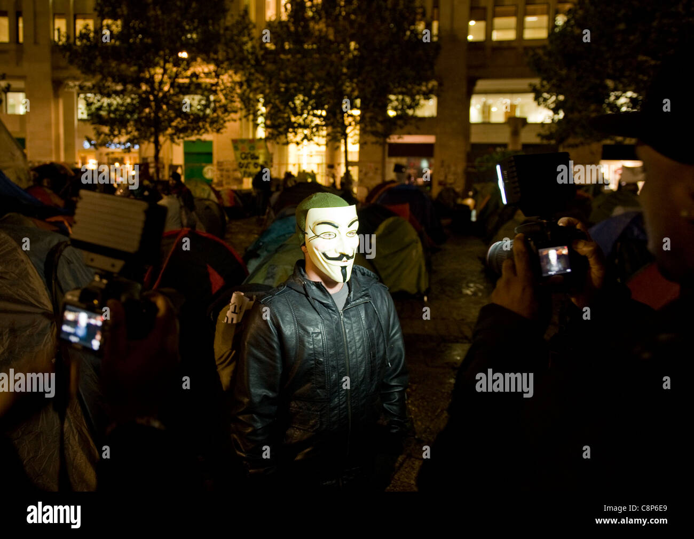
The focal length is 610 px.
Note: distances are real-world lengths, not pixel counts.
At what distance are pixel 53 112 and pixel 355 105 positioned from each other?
2602 cm

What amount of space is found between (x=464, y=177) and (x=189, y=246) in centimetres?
3249

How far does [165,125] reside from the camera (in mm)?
25312

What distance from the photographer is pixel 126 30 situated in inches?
900

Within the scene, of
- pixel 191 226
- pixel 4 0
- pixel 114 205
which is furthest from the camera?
pixel 4 0

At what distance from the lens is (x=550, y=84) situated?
24578 millimetres

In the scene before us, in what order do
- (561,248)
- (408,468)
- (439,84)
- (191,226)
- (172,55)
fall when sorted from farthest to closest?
(439,84), (172,55), (191,226), (408,468), (561,248)

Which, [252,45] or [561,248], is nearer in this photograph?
[561,248]

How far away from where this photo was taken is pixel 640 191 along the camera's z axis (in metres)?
1.22

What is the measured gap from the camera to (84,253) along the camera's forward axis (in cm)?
121

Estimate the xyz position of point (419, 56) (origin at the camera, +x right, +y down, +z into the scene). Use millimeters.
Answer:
(3216, -9413, 26781)

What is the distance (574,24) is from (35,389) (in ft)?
75.4

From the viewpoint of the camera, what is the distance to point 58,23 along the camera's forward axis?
136ft

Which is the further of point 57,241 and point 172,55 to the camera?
point 172,55

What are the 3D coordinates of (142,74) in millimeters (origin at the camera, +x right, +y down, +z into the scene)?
(-8018, -7621, 23766)

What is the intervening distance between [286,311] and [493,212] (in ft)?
55.4

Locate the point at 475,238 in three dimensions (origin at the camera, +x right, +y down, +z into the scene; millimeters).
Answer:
(4286, -1038, 20172)

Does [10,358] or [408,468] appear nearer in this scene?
[10,358]

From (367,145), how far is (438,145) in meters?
4.27

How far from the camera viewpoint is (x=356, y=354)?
9.46 ft

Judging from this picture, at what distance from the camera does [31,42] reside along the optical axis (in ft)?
133

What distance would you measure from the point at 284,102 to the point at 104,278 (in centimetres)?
2493

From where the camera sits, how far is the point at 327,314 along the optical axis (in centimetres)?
288
